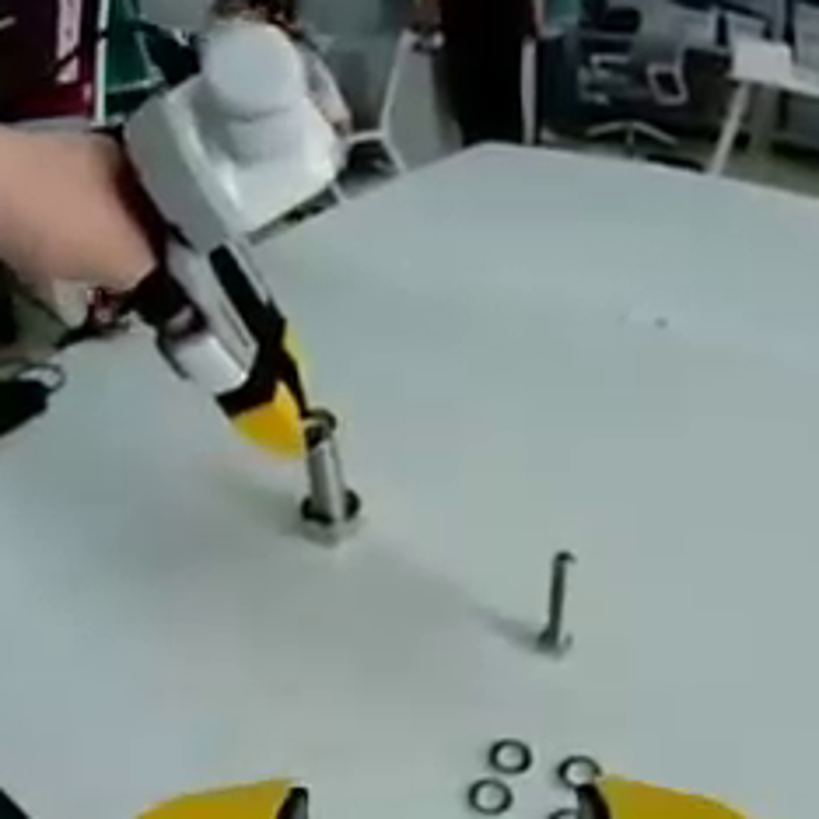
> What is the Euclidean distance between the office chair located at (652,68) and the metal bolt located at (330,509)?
4.685 meters.
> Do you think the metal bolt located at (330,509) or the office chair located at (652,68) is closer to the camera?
The metal bolt.
